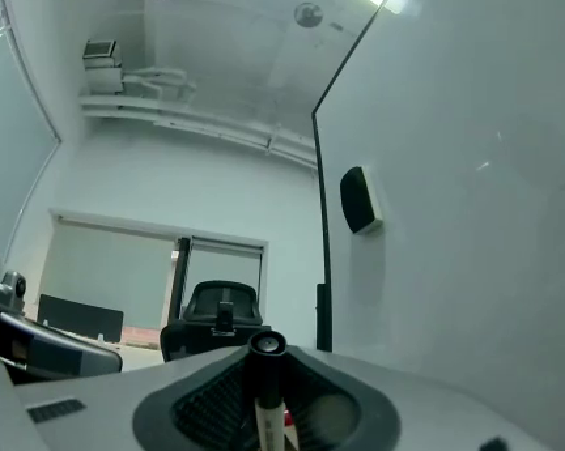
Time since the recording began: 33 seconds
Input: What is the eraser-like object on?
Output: The eraser-like object is on the large, glossy white board on the right.
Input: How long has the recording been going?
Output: The recording has been going for 33 seconds.
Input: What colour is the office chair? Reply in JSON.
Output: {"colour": "black"}
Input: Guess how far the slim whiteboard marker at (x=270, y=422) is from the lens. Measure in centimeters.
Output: approx. 8.6 cm
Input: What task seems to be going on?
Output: A marker seems to be being handled, perhaps to pick it up or put it away.
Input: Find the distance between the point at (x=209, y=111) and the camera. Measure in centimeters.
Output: approx. 179.7 cm
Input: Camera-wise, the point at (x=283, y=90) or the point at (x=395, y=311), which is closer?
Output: the point at (x=395, y=311)
